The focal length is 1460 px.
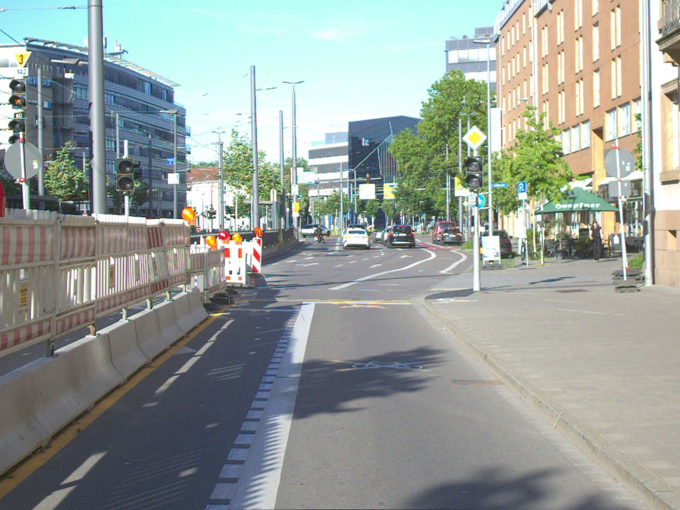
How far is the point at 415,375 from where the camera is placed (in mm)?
15155

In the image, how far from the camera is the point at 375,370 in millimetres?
15666

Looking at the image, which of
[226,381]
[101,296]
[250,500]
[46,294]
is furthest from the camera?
[226,381]

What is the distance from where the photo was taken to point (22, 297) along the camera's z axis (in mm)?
9744

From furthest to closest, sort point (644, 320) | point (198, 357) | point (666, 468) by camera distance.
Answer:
point (644, 320) → point (198, 357) → point (666, 468)

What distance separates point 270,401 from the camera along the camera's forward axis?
12.9m

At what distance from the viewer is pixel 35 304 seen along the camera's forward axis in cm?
1018

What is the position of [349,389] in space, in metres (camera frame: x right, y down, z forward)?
(0.09, 1.26, 13.77)

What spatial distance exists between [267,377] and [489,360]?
3332 mm

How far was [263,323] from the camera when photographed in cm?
2224

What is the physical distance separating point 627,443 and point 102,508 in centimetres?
383

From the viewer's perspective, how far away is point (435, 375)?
49.9 ft

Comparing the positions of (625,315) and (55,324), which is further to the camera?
(625,315)

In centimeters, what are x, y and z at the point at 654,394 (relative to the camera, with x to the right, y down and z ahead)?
(270, 119, 1251)

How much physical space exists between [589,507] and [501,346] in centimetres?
950

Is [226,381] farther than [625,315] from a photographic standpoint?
No

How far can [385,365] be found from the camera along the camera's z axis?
16148 mm

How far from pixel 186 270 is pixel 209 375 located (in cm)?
616

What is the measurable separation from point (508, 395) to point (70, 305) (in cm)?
435

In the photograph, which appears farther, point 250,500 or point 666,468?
point 666,468

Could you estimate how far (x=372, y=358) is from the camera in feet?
55.7

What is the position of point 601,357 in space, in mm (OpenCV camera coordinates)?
(2850, 1110, 15895)

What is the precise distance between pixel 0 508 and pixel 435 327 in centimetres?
1447
